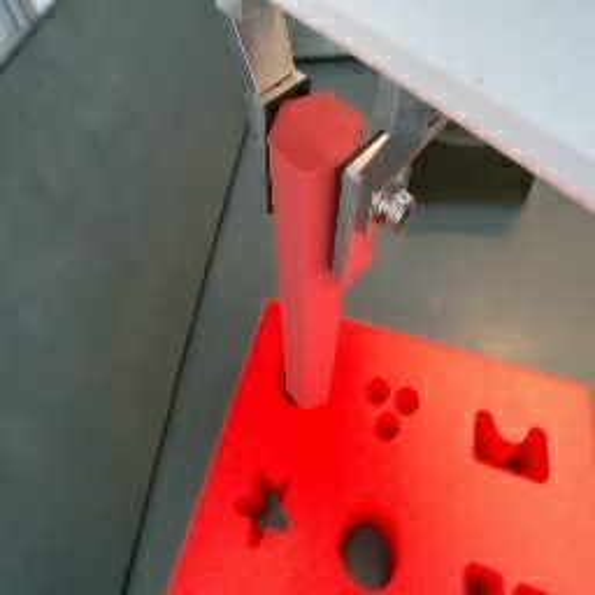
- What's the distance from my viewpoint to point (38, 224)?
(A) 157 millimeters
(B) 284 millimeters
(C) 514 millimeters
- B
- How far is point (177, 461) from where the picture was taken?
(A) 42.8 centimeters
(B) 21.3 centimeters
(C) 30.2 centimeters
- C
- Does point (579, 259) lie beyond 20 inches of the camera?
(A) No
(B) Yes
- A
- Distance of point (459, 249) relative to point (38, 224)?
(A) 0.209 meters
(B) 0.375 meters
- B
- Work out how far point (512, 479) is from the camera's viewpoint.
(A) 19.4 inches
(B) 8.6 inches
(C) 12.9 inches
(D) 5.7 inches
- B
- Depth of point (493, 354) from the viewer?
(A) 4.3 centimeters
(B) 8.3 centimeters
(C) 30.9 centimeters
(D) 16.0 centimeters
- C
